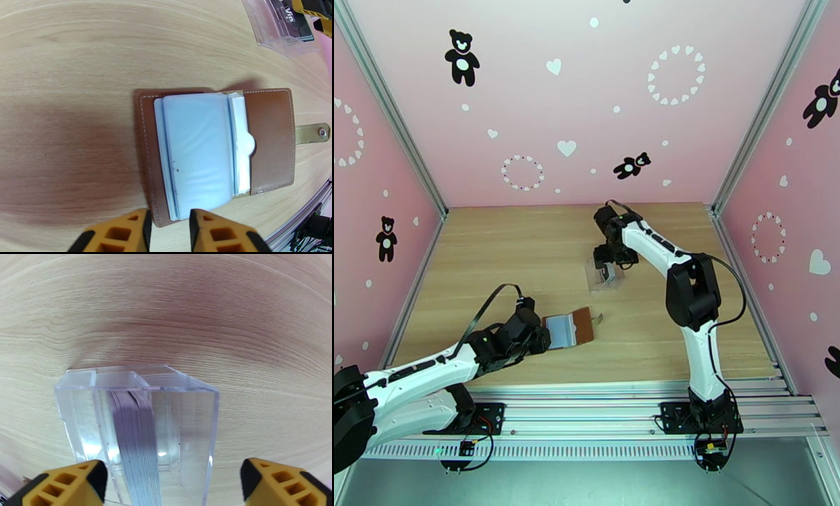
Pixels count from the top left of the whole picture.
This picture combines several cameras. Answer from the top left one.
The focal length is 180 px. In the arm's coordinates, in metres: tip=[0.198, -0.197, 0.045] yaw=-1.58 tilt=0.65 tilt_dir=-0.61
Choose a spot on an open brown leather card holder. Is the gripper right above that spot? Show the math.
Open brown leather card holder: pixel (270, 137)
Going straight down, the gripper lands at: (152, 197)
Offset right in the picture ≈ 0.111 m
Offset up in the picture ≈ 0.045 m
Picture right, in the arm's axes = (cos(yaw), sin(yaw)) = (cos(-1.58), sin(-1.58)) = (-0.009, -1.000)
Picture up, in the arm's axes = (-sin(yaw), cos(yaw)) = (1.000, -0.009)
Move = offset right * picture right + offset up * picture up = 0.111 * (-0.009, -1.000) + 0.045 * (1.000, -0.009) = (0.044, -0.111) m
Goal = tip + move = (0.198, -0.197) + (0.044, -0.111) = (0.242, -0.308) m
Length of the move = sqrt(0.044^2 + (-0.111)^2) = 0.119 m
Lined up (within 0.02 m)? 0.119 >= 0.02, so no
